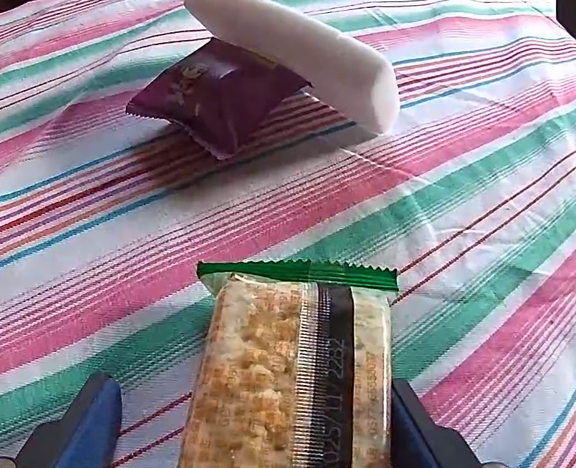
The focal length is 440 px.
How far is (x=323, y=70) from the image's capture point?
160 mm

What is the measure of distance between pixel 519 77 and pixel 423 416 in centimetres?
26.2

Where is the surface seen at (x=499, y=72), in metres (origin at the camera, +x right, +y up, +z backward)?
(0.146, 0.111, -0.262)

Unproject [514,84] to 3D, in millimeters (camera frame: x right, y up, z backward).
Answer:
(153, 101, -254)

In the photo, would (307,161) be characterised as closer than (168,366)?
No

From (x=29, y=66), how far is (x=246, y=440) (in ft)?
0.741

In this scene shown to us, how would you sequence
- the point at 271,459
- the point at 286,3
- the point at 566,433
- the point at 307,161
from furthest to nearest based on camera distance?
the point at 286,3
the point at 307,161
the point at 566,433
the point at 271,459

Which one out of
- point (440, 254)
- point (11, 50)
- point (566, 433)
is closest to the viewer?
point (566, 433)

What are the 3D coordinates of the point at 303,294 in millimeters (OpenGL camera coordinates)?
(4, -15, -110)

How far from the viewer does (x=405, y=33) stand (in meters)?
0.271

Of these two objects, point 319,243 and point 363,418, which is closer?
point 363,418

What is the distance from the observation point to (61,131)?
0.171 m

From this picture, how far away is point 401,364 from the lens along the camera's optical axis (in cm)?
12.8

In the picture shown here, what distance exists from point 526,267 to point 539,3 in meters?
0.439

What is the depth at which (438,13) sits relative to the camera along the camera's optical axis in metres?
0.305

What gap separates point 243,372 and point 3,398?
0.074m

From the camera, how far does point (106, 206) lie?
151mm

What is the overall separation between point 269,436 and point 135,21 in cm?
25.0

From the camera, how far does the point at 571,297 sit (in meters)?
0.153

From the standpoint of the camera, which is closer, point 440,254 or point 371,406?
point 371,406

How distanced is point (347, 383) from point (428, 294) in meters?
0.062

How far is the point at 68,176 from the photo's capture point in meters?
0.157

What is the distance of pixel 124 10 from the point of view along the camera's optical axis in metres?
0.247
